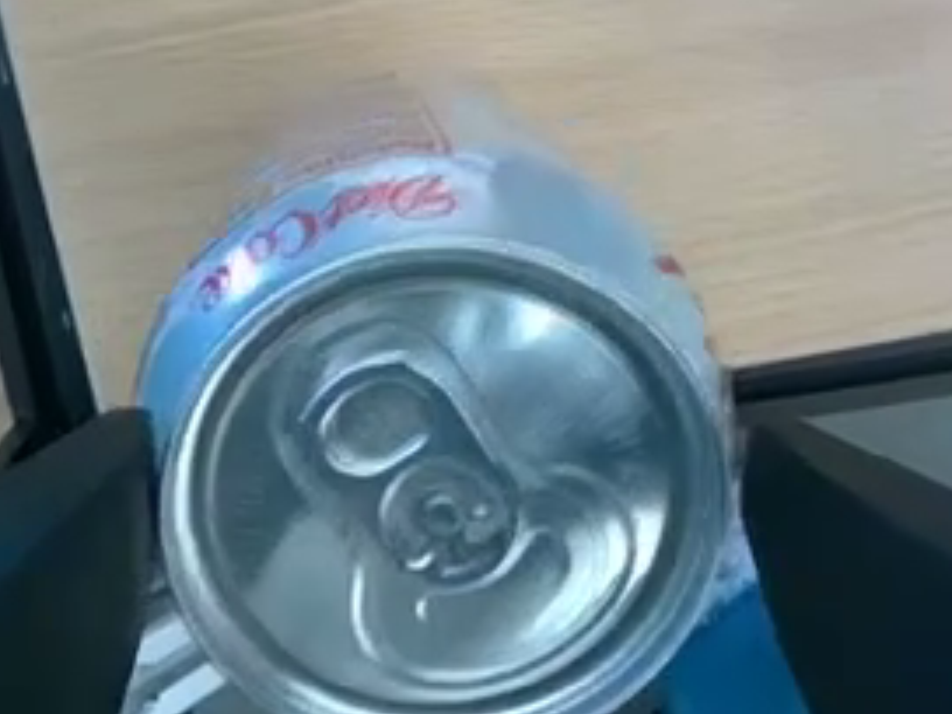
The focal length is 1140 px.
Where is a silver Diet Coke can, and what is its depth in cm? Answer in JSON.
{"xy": [428, 379], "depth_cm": 10.3}
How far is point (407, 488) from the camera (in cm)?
10.5
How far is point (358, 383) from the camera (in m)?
0.10
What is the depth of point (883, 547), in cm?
8.2
